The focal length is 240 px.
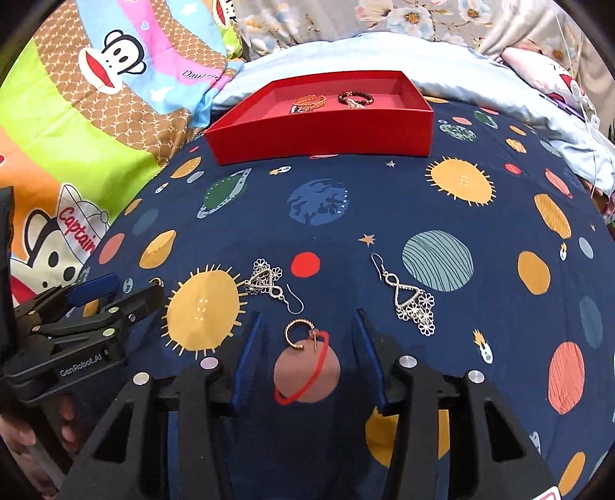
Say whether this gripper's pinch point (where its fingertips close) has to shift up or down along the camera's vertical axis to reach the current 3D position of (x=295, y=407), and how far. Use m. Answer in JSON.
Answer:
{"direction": "down", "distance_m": 0.038}

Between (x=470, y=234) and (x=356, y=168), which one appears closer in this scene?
(x=470, y=234)

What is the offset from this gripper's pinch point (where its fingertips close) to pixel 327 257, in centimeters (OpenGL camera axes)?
(1.1, 3.7, -2.5)

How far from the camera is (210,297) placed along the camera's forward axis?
152mm

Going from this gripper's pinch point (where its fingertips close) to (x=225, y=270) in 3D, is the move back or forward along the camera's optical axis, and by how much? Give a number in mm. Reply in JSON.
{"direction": "forward", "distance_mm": 34}

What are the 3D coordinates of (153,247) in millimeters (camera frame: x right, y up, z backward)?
(-152, 11, -198)

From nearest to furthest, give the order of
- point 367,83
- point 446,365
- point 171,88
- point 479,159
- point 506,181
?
point 446,365
point 506,181
point 479,159
point 367,83
point 171,88

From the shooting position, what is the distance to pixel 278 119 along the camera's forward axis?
20.0cm

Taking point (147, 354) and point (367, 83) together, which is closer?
point (147, 354)

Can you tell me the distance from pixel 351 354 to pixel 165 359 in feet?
0.395

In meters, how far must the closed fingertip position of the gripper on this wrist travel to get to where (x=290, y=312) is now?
0.015

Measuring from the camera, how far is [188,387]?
0.200ft

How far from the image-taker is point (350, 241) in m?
0.158

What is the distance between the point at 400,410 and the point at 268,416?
72 mm

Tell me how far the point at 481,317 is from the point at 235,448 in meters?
0.154

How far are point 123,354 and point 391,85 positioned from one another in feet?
1.582

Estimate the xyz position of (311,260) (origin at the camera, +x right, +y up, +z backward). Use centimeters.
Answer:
(0.2, -0.1, -15.5)

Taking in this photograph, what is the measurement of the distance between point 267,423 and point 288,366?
0.034m

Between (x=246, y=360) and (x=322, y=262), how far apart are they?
0.085m

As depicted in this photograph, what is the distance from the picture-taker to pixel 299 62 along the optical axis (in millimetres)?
511

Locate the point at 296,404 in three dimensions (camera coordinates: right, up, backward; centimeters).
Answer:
(-0.6, -7.3, -10.4)

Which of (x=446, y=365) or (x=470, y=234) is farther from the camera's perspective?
(x=470, y=234)

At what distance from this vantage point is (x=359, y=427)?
0.092m

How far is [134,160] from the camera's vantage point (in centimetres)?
28.8

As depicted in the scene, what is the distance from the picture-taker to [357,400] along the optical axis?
10.0 centimetres

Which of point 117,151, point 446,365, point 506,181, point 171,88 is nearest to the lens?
point 446,365

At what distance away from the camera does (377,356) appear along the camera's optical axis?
8.0 centimetres
